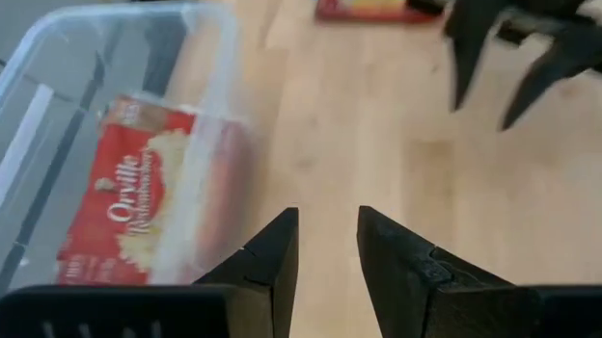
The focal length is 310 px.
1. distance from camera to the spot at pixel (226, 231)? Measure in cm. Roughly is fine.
26
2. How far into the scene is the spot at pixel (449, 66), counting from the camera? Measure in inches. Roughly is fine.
14
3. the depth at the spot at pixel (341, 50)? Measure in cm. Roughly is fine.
38
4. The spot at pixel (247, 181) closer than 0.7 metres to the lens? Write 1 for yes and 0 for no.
1
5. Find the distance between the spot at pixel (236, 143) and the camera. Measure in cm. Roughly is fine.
29
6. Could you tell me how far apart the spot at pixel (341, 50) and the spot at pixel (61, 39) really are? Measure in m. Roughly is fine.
0.28
